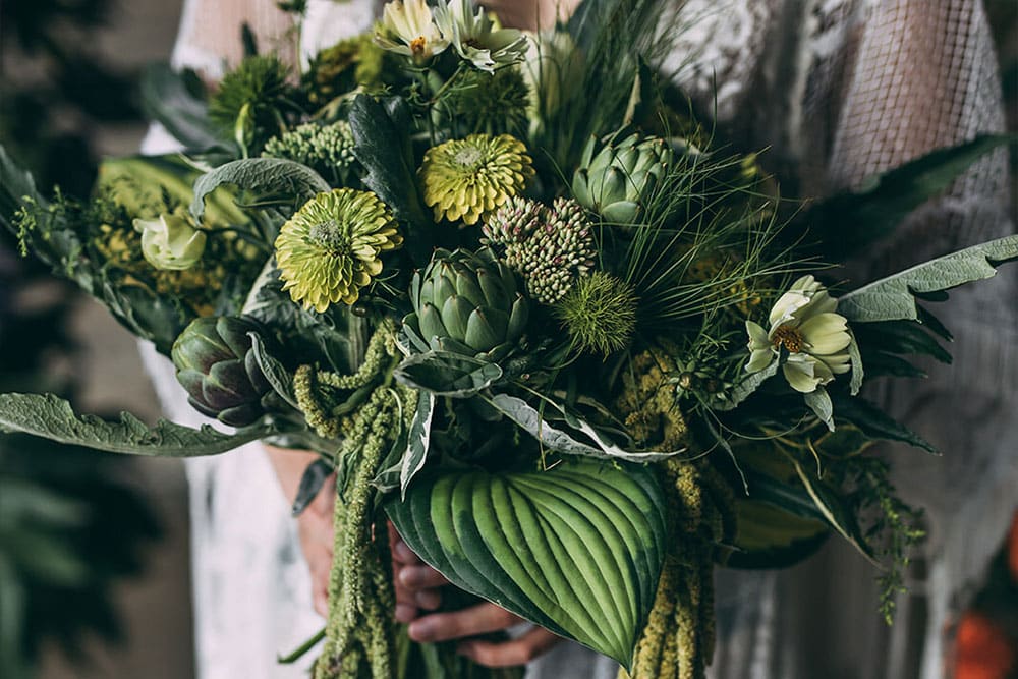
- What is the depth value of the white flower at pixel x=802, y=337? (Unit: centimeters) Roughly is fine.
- Roughly 66 cm from the viewpoint.
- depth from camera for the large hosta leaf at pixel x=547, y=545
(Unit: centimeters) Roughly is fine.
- Around 67 cm.
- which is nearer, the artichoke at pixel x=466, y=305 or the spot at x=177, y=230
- Closer: the artichoke at pixel x=466, y=305
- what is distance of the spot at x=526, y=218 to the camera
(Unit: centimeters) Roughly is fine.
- Looks like 65 cm.
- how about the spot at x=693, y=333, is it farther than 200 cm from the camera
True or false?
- false
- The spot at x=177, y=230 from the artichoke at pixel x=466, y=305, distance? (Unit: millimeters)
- About 230 mm apart.
